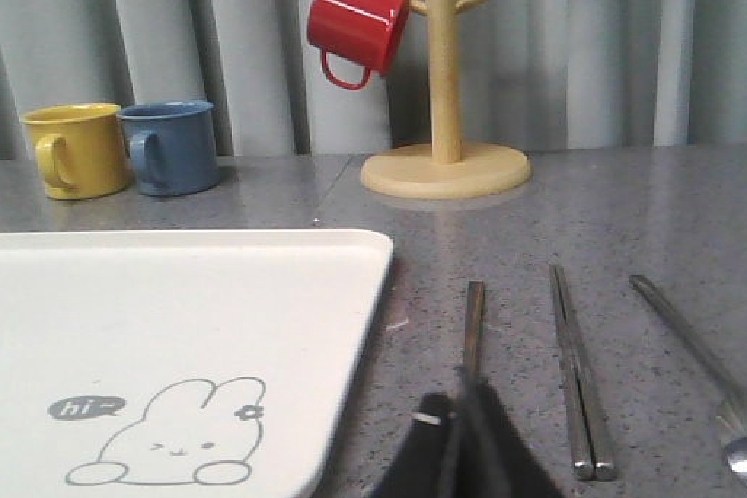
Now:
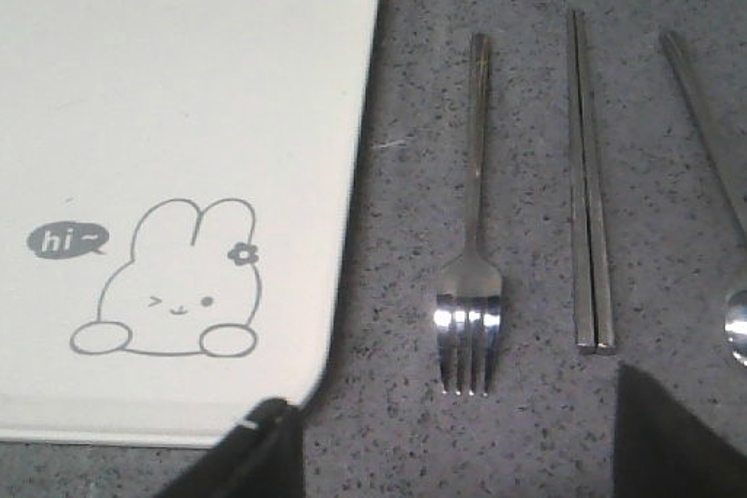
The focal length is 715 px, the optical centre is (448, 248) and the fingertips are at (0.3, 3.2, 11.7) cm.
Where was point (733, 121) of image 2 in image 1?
[703, 325]
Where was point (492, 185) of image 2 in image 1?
[488, 366]
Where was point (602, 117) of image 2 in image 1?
[585, 324]
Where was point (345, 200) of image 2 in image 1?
[350, 375]
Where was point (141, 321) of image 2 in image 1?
[140, 460]
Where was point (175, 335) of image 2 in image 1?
[171, 470]
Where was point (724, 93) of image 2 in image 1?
[692, 309]
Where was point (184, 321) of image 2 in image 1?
[182, 459]
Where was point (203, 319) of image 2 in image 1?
[201, 458]
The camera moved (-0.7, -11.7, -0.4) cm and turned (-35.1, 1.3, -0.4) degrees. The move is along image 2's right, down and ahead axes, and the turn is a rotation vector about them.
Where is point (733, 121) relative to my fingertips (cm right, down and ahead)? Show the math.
Match in image 1: (703, 325)
Lens distortion: small
Corrected for the turn = (703, 325) rotated by (35.1, -1.3, 0.4) degrees = (718, -144)
Parallax in y = -144 − 121 = -265 px
Pixels from centre = -144 − 248 = -392 px
Depth = (focal length × move down − pixels from centre × move ahead) / parallax = (715 × (-11.7) − (-392) × (-0.4)) / (-265) = (-8365.5 − 156.8) / (-265) = -8522.3 / (-265) = 32.2 cm
Right of the camera ≈ 12.7 cm
Down from the camera ≈ -5.6 cm
Offset = (right, down, depth) − fingertips = (12.7, -5.6, 32.2) − (0.3, 3.2, 11.7) = (12.4, -8.8, 20.5) cm
Between the fingers? no
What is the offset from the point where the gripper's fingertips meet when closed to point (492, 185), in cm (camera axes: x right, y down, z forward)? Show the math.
Match in image 1: (488, 366)
Lens distortion: small
Corrected for the turn = (488, 366) rotated by (35.1, -1.3, 0.4) degrees = (475, -96)
Parallax in y = -96 − 185 = -281 px
Pixels from centre = -96 − 248 = -344 px
Depth = (focal length × move down − pixels from centre × move ahead) / parallax = (715 × (-11.7) − (-344) × (-0.4)) / (-281) = (-8365.5 − 137.6) / (-281) = -8503.1 / (-281) = 30.3 cm
Right of the camera = (x − centre x) × depth / focal length = (492 − 448) × 30.3 / 715 = 1.9 cm
Down from the camera = (y − centre y) × depth / focal length = (185 − 248) × 30.3 / 715 = -2.7 cm
Offset = (right, down, depth) − fingertips = (1.9, -2.7, 30.3) − (0.3, 3.2, 11.7) = (1.6, -5.9, 18.6) cm
Between the fingers? no
